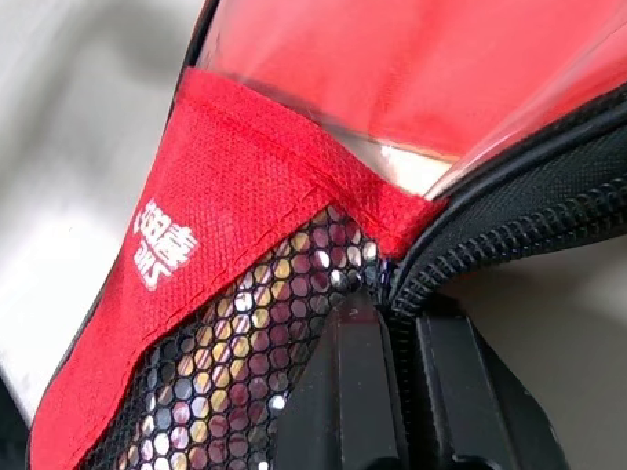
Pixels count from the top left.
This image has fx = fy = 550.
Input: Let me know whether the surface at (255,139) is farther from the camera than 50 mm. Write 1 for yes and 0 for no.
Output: 1
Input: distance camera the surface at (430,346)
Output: about 72 mm
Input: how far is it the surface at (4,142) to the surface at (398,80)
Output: about 256 mm
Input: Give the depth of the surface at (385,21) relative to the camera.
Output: about 119 mm
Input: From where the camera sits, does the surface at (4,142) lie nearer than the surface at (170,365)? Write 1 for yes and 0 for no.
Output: 0
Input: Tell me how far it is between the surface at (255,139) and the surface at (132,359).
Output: about 54 mm
